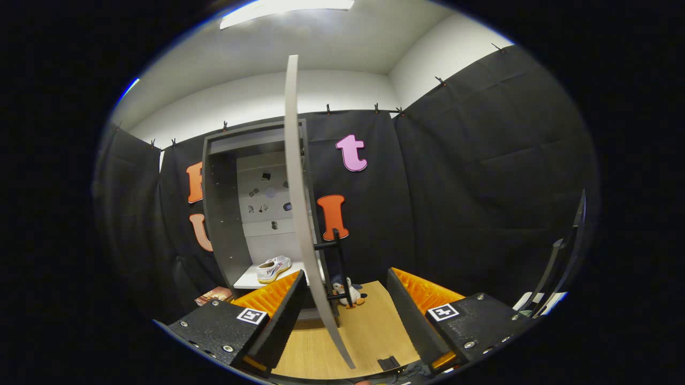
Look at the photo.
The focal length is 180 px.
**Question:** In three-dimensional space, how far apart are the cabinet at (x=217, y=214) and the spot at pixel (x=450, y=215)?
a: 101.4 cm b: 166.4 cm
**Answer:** a

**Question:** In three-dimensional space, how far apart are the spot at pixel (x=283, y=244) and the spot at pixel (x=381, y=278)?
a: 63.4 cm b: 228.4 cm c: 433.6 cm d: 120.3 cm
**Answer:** a

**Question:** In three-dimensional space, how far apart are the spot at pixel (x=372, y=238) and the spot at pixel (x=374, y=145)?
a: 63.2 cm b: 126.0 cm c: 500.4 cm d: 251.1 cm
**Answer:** a

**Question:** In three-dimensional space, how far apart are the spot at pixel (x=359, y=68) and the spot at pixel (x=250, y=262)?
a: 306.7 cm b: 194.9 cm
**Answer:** b

